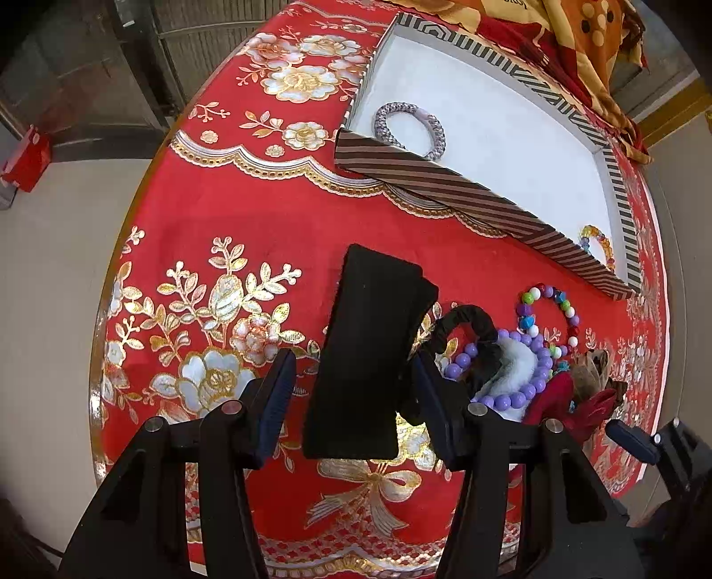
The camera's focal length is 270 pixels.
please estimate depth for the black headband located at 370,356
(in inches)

Maybe 5 inches.

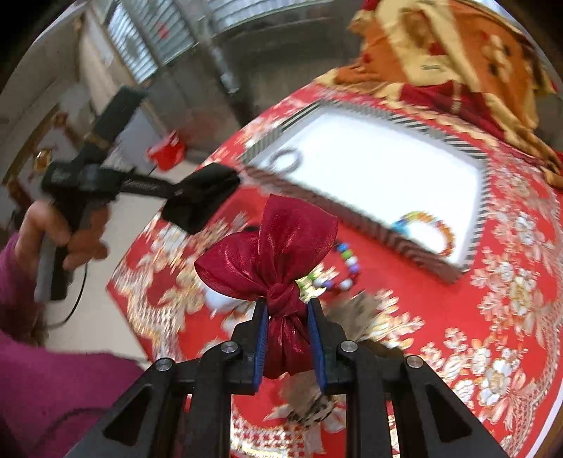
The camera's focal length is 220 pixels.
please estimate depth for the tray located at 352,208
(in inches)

Maybe 8 inches.

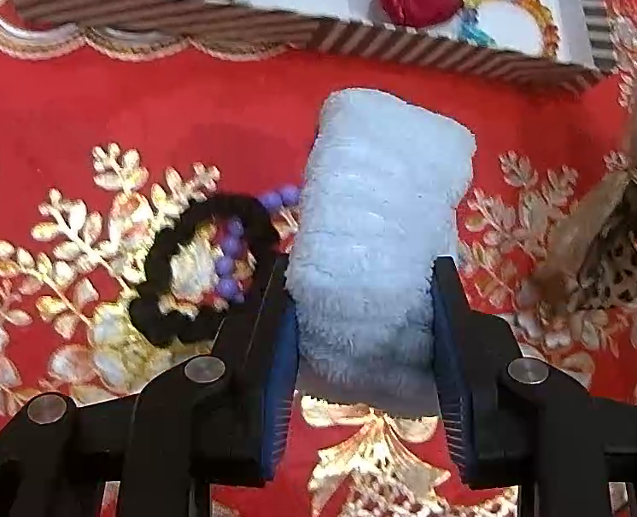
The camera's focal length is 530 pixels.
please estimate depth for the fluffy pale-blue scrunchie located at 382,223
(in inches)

Maybe 4 inches.

